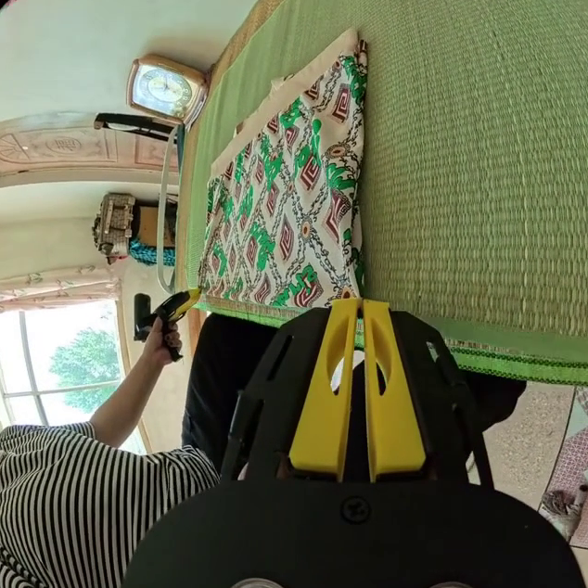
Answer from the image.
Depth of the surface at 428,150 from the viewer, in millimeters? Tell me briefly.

Along the camera's viewing axis, the surface at 428,150 is 164 millimeters out.

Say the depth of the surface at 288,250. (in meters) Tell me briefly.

Measured from the camera, the surface at 288,250 is 0.314 meters away.

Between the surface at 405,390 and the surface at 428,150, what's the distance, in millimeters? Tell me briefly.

The Euclidean distance from the surface at 405,390 to the surface at 428,150 measures 181 millimeters.

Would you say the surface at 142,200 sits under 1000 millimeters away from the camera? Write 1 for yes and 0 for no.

0

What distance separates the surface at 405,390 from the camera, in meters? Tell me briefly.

The surface at 405,390 has a depth from the camera of 0.070 meters.

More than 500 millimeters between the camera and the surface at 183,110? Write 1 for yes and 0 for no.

1

